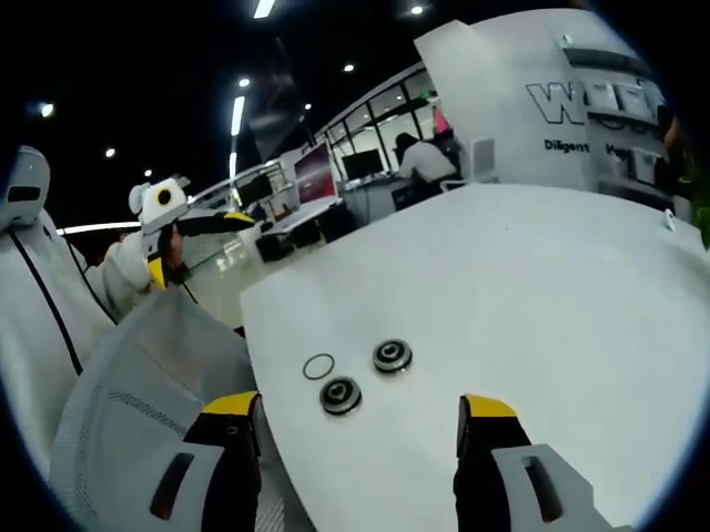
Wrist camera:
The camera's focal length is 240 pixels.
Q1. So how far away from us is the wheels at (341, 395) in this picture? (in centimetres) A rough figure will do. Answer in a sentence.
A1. From where the picture was taken, the wheels at (341, 395) is about 21 centimetres away.

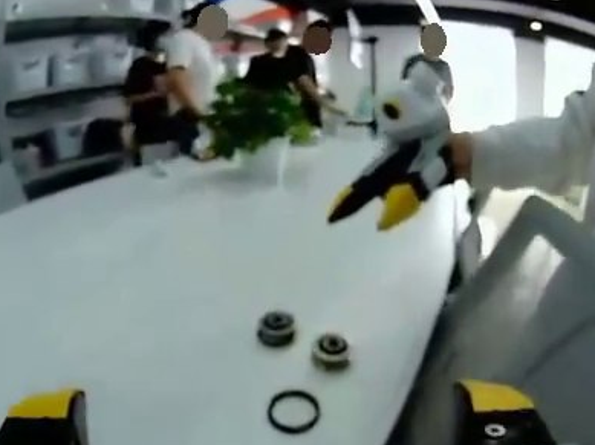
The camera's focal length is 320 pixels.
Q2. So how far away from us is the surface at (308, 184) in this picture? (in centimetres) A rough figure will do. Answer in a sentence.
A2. From where the picture was taken, the surface at (308, 184) is about 94 centimetres away.

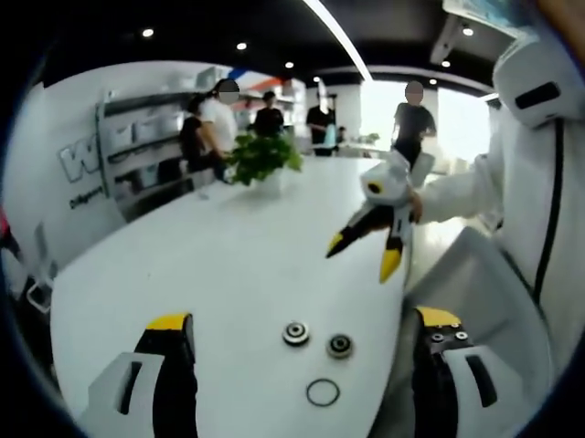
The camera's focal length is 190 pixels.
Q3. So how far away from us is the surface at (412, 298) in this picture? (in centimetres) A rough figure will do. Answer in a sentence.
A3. From where the picture was taken, the surface at (412, 298) is about 31 centimetres away.

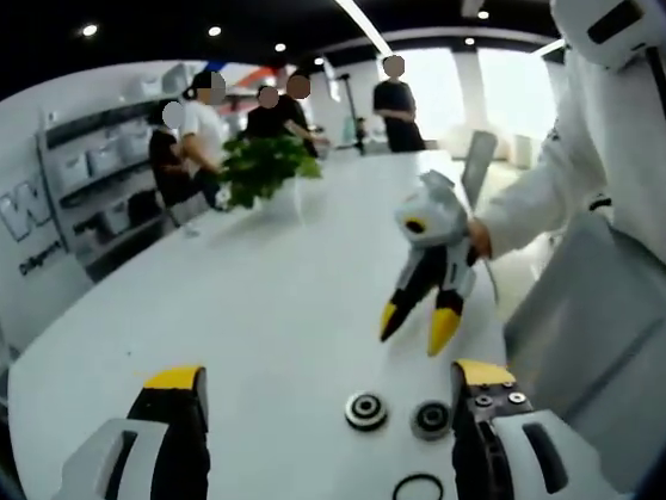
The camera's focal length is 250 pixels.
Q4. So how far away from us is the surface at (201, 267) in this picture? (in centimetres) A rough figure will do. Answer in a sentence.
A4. From where the picture was taken, the surface at (201, 267) is about 61 centimetres away.

